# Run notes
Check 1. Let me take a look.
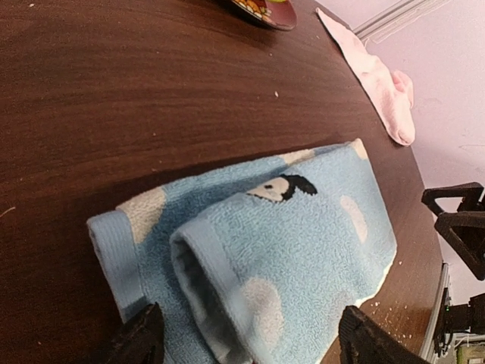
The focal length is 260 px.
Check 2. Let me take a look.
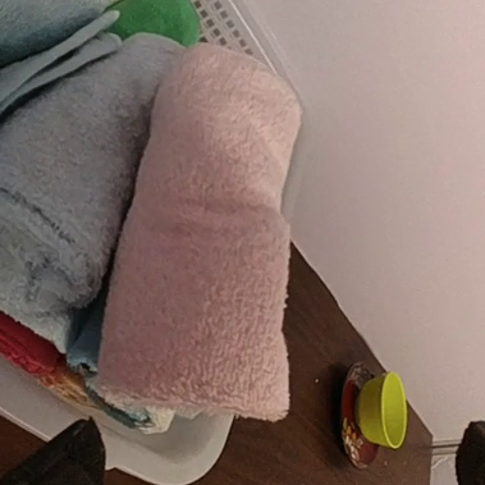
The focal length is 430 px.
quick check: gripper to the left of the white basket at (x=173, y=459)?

No.

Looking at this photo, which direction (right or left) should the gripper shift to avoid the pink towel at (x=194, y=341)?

right

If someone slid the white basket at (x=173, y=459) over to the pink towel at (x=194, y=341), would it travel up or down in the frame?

up

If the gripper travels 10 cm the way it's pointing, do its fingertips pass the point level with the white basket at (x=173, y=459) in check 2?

Yes.

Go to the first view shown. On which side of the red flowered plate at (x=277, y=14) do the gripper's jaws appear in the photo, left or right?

left

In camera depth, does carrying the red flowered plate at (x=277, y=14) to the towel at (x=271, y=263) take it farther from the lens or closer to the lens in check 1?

closer

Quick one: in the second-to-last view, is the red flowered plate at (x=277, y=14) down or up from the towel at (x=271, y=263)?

up

